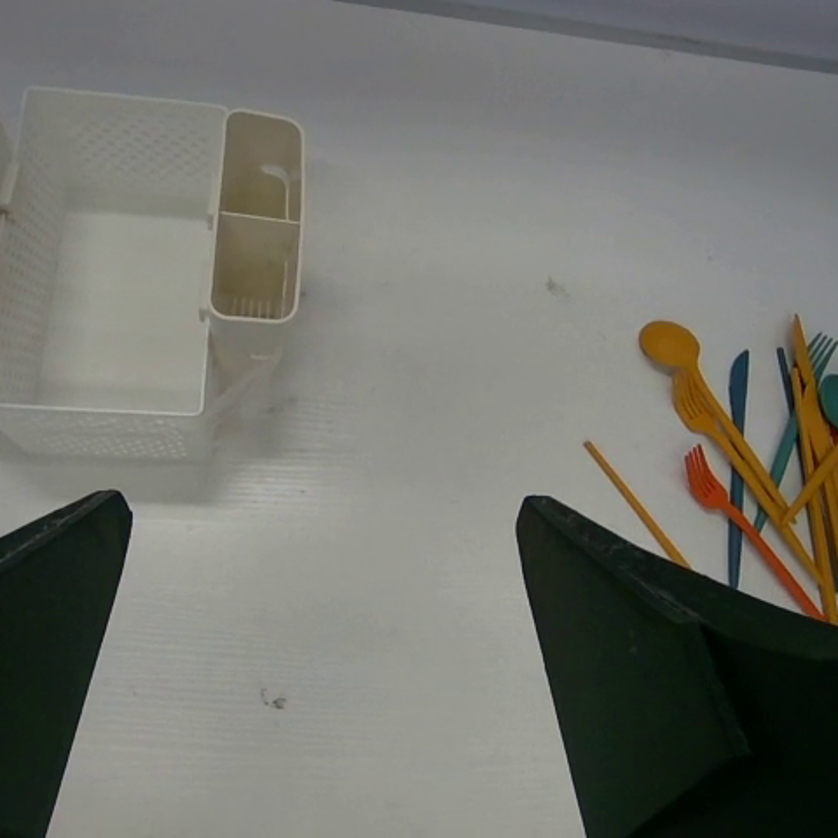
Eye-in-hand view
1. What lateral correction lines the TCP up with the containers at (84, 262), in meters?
left: 0.179 meters
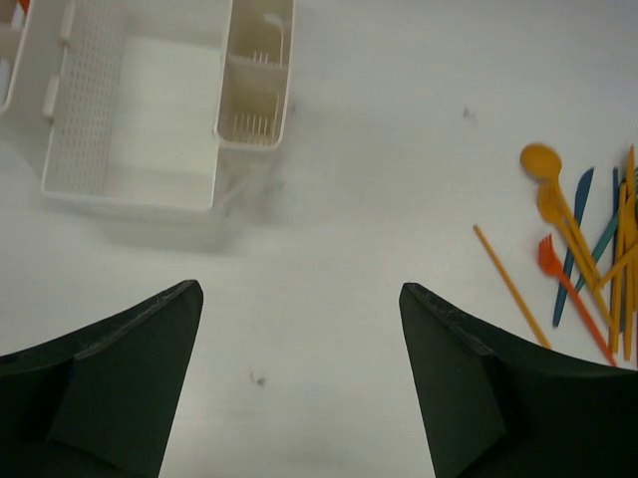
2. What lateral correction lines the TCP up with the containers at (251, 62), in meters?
left: 0.039 meters
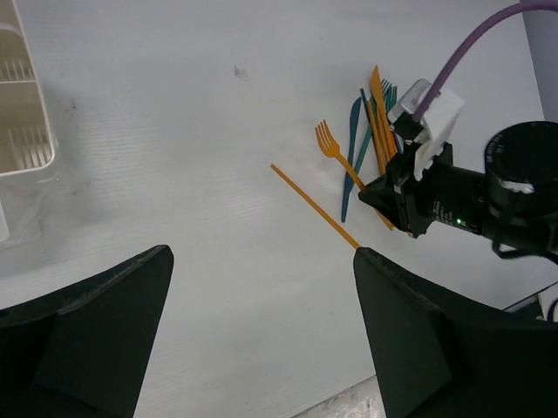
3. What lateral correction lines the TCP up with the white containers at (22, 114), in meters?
left: 0.222 meters
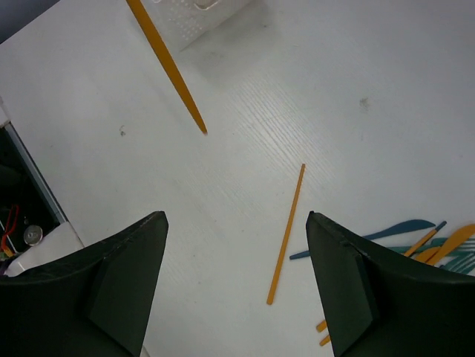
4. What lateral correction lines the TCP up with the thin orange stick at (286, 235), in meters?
right: 0.067 meters
